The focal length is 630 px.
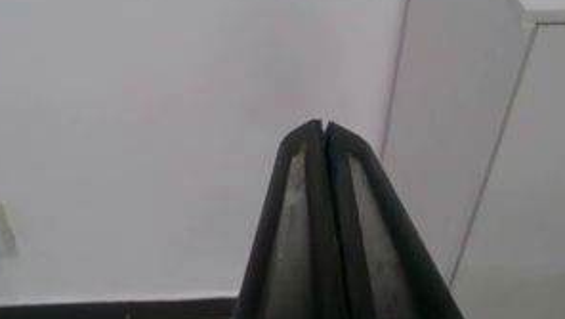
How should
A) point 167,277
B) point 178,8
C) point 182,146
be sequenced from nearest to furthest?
1. point 178,8
2. point 182,146
3. point 167,277

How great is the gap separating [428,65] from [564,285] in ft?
0.903

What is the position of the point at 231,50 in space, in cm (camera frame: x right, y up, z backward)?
(-6.5, 13.7, -79.1)

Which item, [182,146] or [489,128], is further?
[182,146]

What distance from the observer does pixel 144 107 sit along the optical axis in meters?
0.842

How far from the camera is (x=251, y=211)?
3.249 feet

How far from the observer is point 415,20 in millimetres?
722

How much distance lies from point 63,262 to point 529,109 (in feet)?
2.693

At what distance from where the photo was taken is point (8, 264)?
104.3 cm

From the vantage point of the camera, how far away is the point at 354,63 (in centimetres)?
81.8

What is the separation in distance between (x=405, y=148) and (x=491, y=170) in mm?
259

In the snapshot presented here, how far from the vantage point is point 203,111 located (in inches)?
33.61

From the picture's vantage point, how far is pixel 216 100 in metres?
0.843

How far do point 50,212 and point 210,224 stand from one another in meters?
0.249

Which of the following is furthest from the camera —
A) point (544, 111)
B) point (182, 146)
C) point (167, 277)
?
point (167, 277)

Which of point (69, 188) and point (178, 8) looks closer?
point (178, 8)

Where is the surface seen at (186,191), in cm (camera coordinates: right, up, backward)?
(-14.9, -4.9, -95.5)

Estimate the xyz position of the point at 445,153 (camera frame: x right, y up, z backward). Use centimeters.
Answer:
(16.4, 0.6, -63.9)

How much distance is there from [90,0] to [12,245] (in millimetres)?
471

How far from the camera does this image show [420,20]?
2.311ft

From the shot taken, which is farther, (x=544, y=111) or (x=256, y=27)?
(x=256, y=27)

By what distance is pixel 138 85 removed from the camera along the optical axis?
0.818 meters

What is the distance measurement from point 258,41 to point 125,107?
0.673 ft
